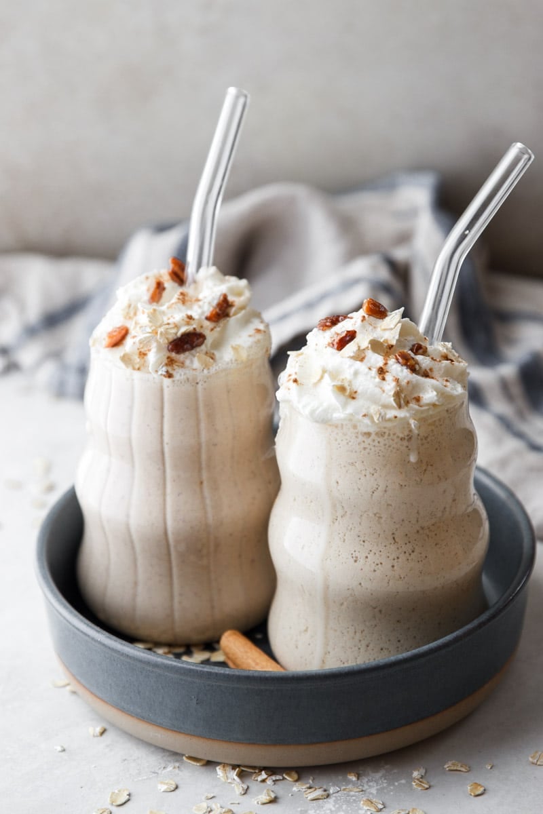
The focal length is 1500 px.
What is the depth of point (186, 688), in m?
0.586
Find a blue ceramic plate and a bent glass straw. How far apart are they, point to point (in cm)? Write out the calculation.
Blue ceramic plate: pixel (290, 697), depth ~ 57.8 cm
Bent glass straw: pixel (469, 237), depth ~ 61.2 cm
Difference in the image plane ~ 19.6 cm
Depth difference = 61.2 - 57.8 = 3.4 cm
Straight-line distance = sqrt(difference in the image plane**2 + depth difference**2) = sqrt(19.6**2 + 3.4**2) = 19.9 cm
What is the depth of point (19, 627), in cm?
70.8
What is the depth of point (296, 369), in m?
0.603
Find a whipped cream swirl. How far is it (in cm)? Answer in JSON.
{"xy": [371, 372], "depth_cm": 58.3}
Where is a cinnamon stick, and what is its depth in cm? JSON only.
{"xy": [245, 652], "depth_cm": 63.7}
